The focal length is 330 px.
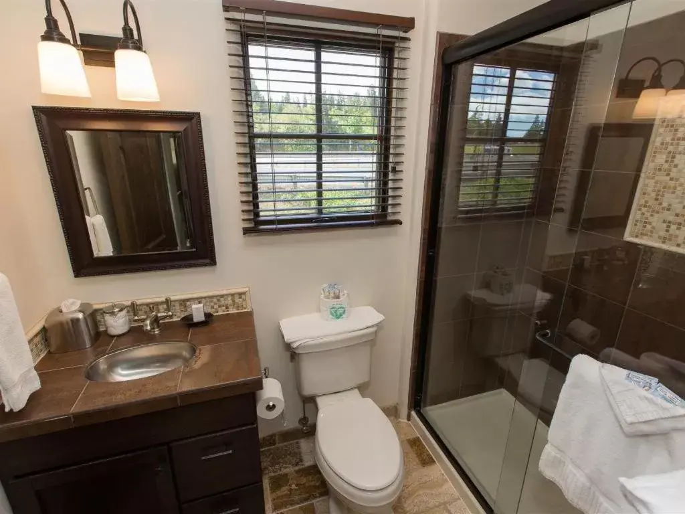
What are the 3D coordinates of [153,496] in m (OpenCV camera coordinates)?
(-0.67, 0.85, 1.18)

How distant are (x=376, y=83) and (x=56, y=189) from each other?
1374mm

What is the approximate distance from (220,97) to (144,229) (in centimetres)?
63

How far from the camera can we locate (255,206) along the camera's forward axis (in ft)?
4.93

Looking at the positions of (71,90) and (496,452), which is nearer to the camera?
(71,90)

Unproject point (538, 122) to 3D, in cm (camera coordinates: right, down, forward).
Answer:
(100, -69, 169)

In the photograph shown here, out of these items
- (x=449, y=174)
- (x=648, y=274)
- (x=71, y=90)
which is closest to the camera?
(x=71, y=90)

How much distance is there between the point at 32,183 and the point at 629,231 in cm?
235

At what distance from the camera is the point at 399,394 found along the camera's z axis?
211cm

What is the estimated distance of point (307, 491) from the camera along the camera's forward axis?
1674 mm

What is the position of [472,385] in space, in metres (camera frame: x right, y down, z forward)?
(0.81, 0.80, 2.07)

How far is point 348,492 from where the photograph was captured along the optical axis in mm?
1256

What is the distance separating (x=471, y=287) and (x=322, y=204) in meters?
1.01

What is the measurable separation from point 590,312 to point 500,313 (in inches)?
19.6

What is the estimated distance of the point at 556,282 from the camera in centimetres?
168

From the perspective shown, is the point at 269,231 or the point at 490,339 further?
the point at 490,339

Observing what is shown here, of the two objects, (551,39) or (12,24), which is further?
(551,39)

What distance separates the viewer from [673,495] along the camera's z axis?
0.74 metres

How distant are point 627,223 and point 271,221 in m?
1.53

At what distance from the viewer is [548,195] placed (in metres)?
1.77

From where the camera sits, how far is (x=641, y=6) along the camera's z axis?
1.26m

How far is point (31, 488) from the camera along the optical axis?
1.04 metres

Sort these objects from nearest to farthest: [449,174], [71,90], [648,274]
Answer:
[71,90] → [648,274] → [449,174]
